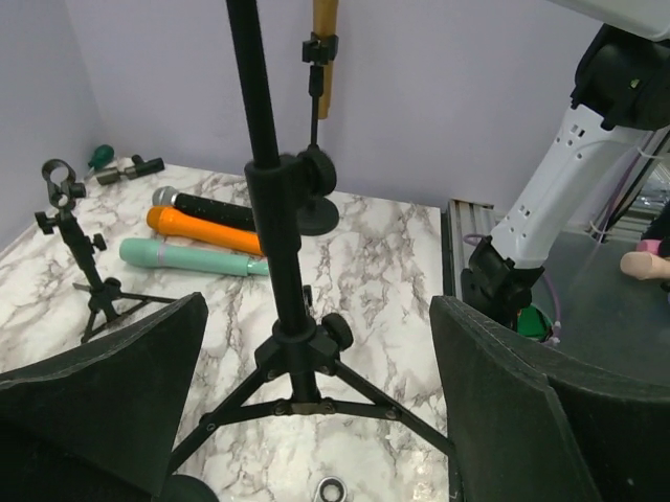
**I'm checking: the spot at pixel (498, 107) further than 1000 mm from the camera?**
No.

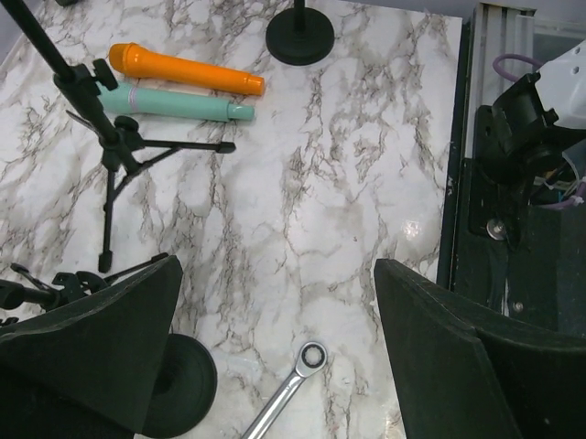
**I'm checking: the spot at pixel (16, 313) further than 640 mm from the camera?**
No.

